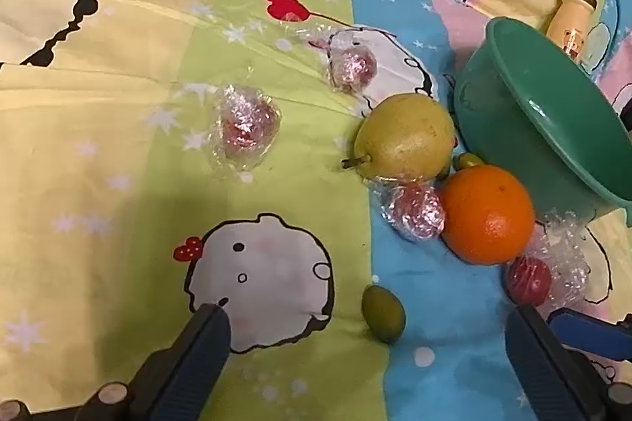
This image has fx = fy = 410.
[request] Of two statements, 'the orange fruit @ (x=488, y=206) is left of the centre' and 'the orange fruit @ (x=488, y=206) is right of the centre', which is true, the first or the second?
[reply] the second
[request] Should a centred tool travel away from or towards the right side of the frame to grab the green basin @ (x=532, y=115)?
[reply] towards
